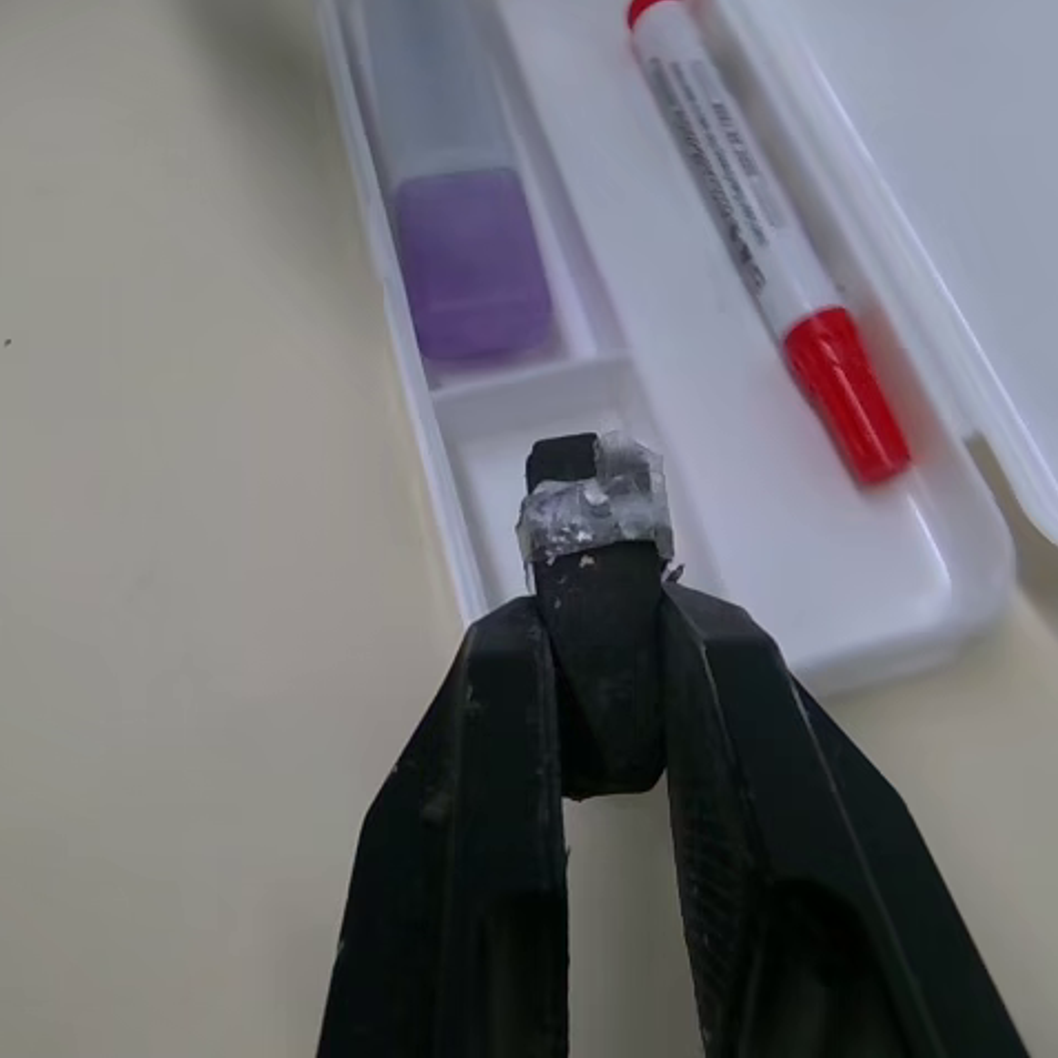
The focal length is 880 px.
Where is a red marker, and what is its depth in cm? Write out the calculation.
Location: (788, 282)
Opposite edges: (733, 252), (794, 220)
Apparent size = sqrt((794 - 733)**2 + (252 - 220)**2) = 69 px
Actual size ~ 1.3 cm
Depth = focal length * actual size / apparent size = 880 * 1.3 / 69 = 16.6 cm
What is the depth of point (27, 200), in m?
0.18
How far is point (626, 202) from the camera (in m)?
0.18
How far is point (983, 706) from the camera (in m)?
0.14
